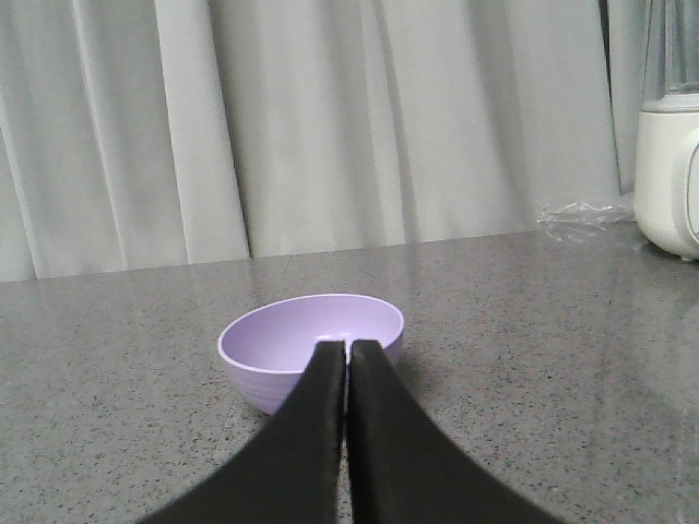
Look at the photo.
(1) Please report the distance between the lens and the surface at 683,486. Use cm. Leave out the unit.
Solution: 28.6
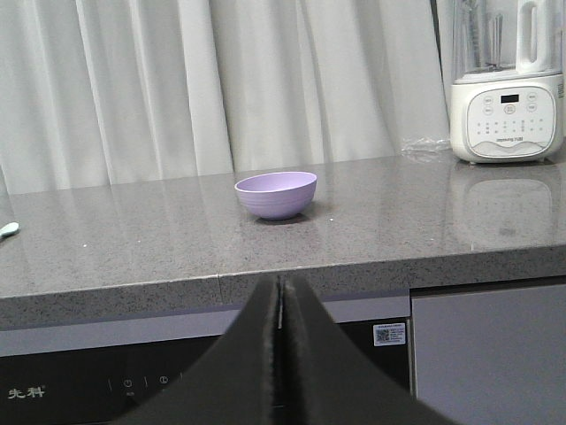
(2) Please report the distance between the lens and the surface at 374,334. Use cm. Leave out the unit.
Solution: 55.9
